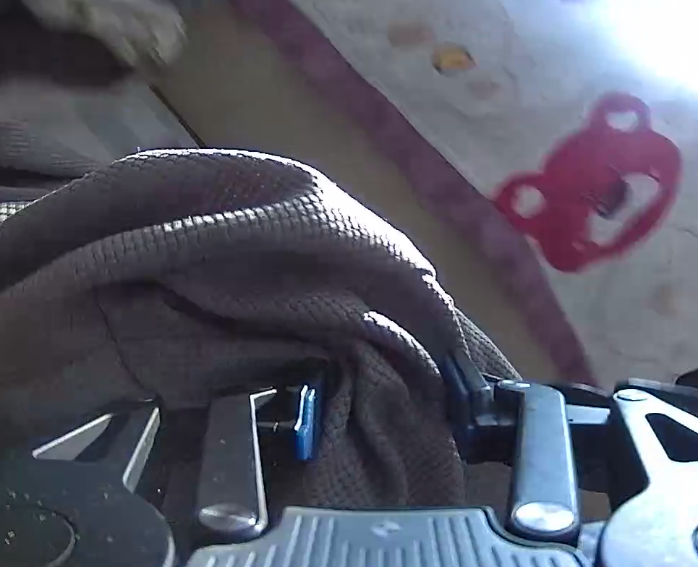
camera-to-point at (154, 27) distance	16.5 in.
distance camera to the point at (496, 160)	23.5 in.
point-to-point distance the point at (581, 212)–the point at (563, 181)	1.8 in.
